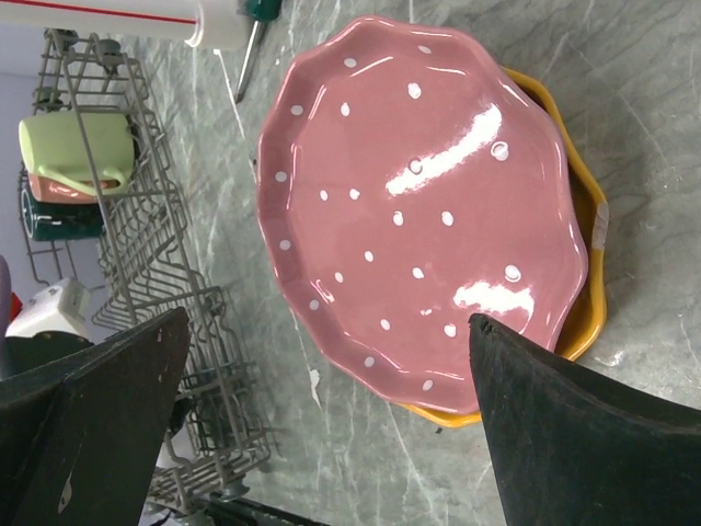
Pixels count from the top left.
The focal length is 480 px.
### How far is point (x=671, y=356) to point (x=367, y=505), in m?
0.250m

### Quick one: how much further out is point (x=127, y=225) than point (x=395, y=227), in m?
0.387m

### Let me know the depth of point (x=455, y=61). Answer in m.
0.194m

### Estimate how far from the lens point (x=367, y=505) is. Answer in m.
0.359m

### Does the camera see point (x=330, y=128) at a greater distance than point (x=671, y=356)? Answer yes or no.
yes

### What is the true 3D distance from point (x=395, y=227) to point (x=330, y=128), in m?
0.066m

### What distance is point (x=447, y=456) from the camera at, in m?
0.291m

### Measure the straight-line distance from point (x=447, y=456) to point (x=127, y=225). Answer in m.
0.526m

